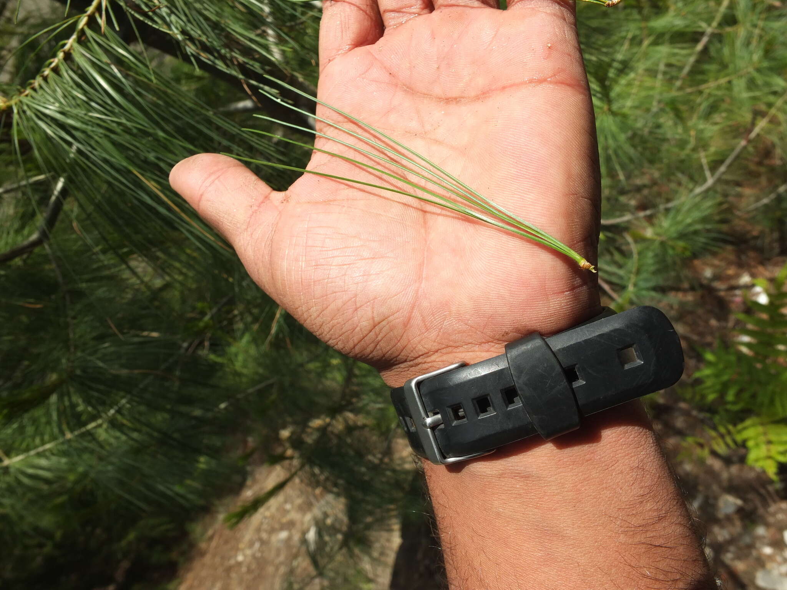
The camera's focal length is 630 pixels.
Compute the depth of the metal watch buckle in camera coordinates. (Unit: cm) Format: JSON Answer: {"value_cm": 18.5}
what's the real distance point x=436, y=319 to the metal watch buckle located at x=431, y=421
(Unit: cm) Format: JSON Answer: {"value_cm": 3.1}
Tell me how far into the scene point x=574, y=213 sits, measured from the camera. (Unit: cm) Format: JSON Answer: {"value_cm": 17.8}
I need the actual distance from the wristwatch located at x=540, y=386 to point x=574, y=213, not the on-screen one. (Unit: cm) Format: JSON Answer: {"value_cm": 5.0}
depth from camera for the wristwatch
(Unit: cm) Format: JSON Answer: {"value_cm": 16.9}
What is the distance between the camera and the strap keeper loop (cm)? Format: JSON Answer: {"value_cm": 16.8}
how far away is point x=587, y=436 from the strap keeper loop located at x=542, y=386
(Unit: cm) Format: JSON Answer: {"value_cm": 2.6}
